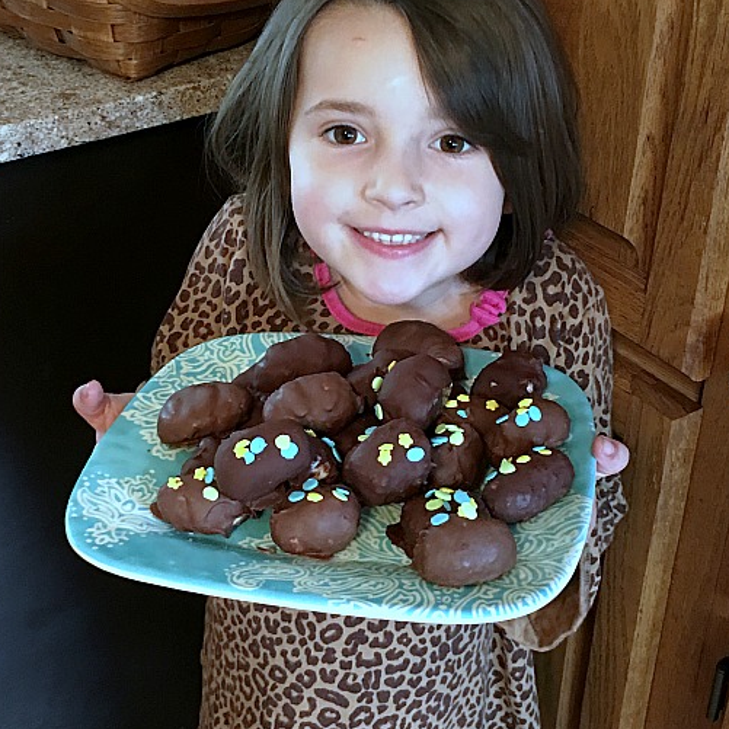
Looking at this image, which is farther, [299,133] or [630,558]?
[630,558]

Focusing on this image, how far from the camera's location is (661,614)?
1230 mm

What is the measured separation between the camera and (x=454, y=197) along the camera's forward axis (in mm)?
965

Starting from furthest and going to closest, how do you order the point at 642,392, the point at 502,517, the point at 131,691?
the point at 131,691, the point at 642,392, the point at 502,517

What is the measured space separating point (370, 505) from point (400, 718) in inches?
12.7

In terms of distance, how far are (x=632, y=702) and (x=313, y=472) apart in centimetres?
58

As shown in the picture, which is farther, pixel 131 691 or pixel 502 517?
pixel 131 691

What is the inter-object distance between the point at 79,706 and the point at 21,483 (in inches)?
15.4

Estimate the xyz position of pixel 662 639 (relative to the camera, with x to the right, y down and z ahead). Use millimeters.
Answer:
(316, 291, 1243)

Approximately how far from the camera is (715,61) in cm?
88

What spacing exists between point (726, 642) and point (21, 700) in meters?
0.88

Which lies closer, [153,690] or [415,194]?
[415,194]

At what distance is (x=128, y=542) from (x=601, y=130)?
53cm

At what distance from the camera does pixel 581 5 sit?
3.20ft

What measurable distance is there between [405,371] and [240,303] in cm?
27

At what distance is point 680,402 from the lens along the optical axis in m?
1.08

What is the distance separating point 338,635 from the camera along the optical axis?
109 centimetres

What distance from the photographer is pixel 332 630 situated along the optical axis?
3.56 ft

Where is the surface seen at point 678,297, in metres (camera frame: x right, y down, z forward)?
(0.27, -0.06, 1.00)

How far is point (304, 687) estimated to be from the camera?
3.69 ft

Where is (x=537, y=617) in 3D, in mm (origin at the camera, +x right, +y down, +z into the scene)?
(168, 245, 1136)

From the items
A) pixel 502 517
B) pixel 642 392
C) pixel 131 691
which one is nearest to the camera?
pixel 502 517

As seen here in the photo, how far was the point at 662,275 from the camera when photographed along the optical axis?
1.01m
